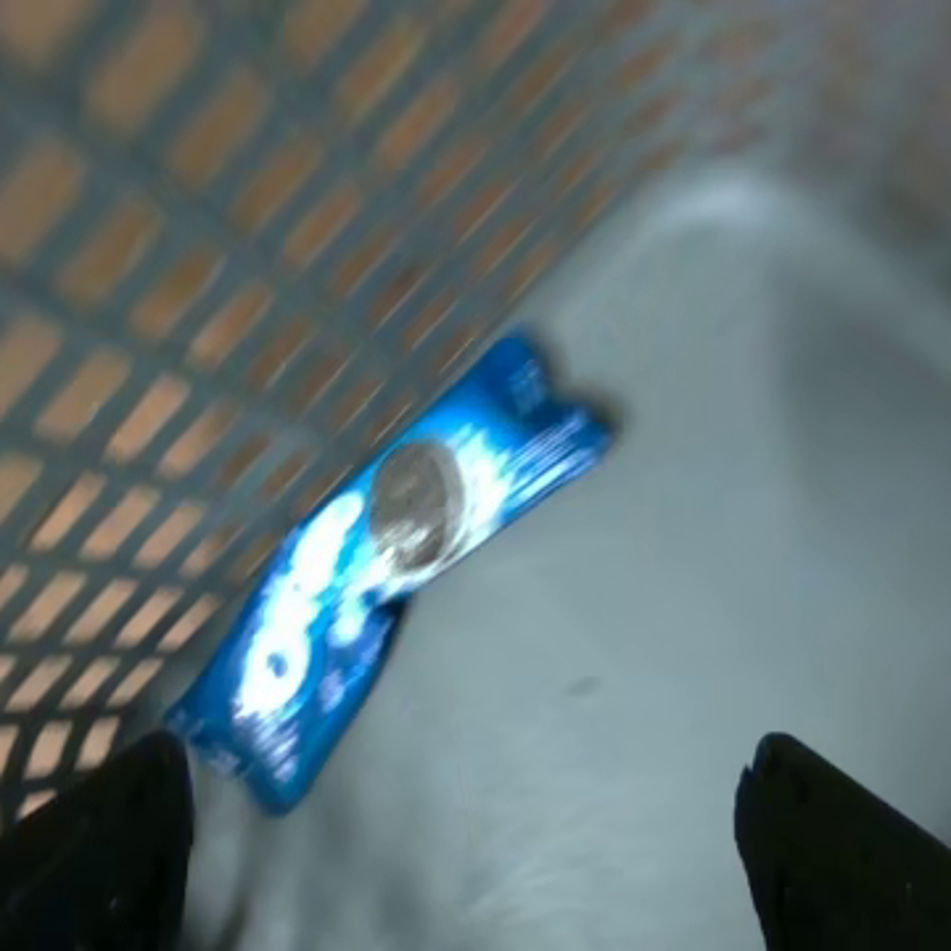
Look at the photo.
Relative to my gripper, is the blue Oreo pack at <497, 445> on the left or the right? Right
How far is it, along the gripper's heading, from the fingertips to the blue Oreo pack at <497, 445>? Approximately 20.1 cm
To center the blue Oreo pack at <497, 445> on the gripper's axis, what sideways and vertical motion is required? Right by 1.2 cm, then down by 4.8 cm
